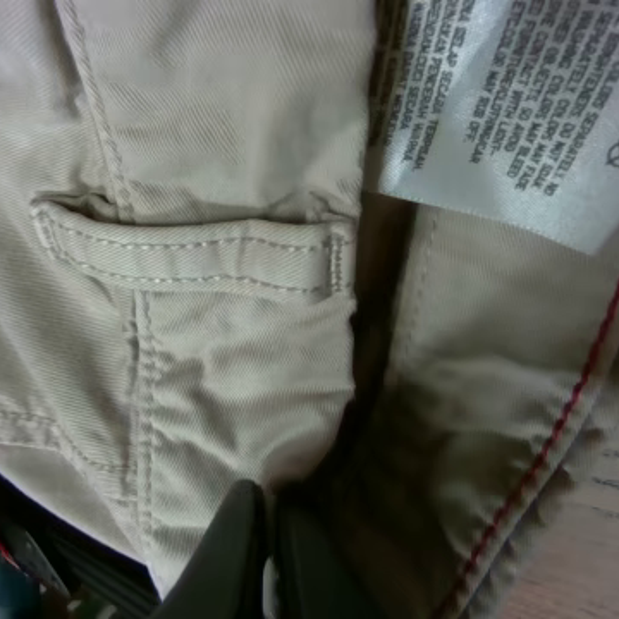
> what's the in-plane offset to the fabric at (42,179) from the tool tip's line
Give it in centimetres. A rough figure will do. Count right and up as positive.
-5, 5
> How far away along the pointing direction is the fabric at (42,179) from the gripper fingertips, in centimetres? A rough figure will do.
5
> Work out how much the end effector should move sideways and vertically to point at the white label at (542,95). Give it in centimetres. A rough figure will do. Count right and up as positive.
4, 7
